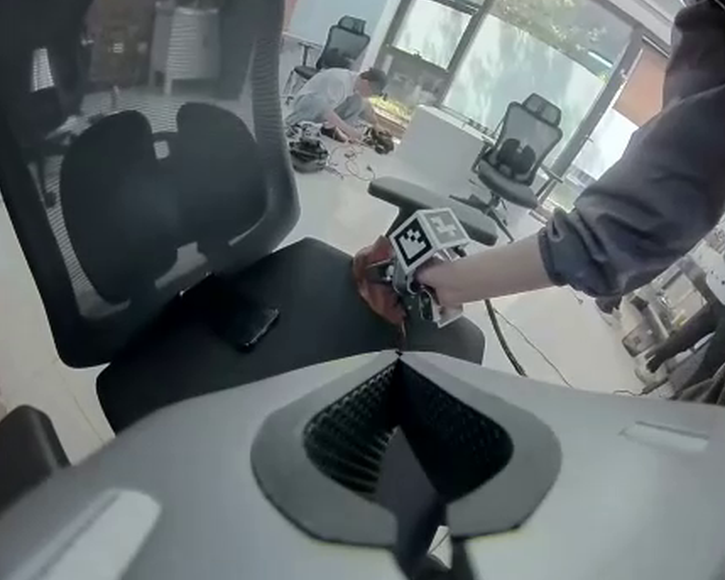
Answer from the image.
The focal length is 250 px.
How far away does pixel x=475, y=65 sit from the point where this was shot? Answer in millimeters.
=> Roughly 1859 millimeters.
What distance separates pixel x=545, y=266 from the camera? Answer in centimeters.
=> The depth is 23.8 centimeters.
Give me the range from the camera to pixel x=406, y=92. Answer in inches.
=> 92.0 inches or so.
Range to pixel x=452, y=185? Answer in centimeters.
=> Around 205.3 centimeters.
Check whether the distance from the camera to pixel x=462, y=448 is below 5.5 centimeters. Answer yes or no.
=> no
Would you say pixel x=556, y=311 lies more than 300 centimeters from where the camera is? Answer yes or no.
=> no
